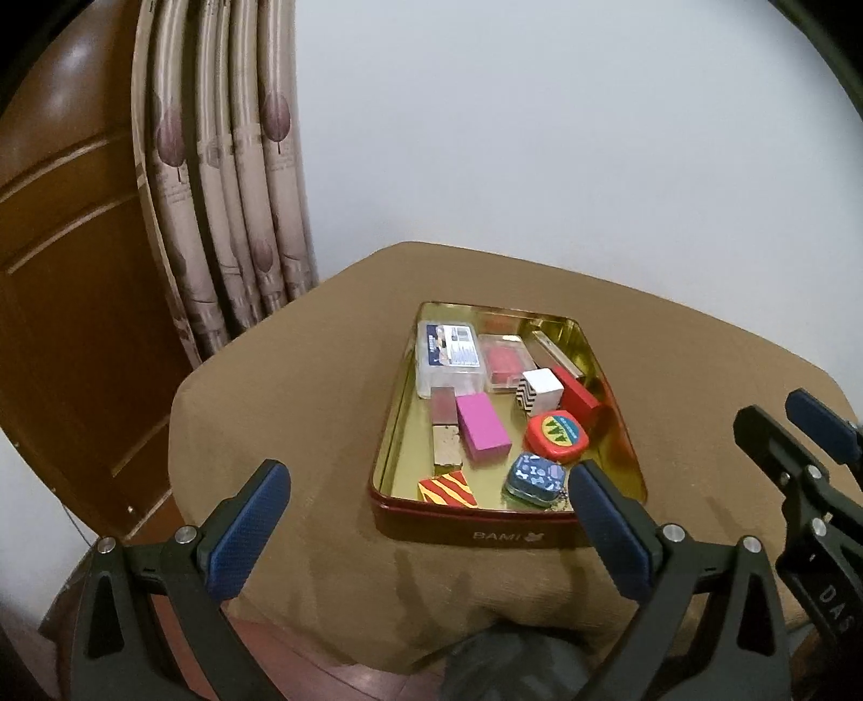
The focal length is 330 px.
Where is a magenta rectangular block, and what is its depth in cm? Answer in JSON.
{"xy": [483, 434], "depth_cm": 25.7}
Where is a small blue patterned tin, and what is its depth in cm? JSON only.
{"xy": [535, 479], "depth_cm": 21.1}
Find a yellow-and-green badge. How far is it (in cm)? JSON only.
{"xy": [557, 435], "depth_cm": 25.0}
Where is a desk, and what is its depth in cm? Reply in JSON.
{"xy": [302, 389], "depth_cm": 34.0}
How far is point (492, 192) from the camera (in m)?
0.603
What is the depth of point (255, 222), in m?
0.705
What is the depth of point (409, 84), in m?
0.511
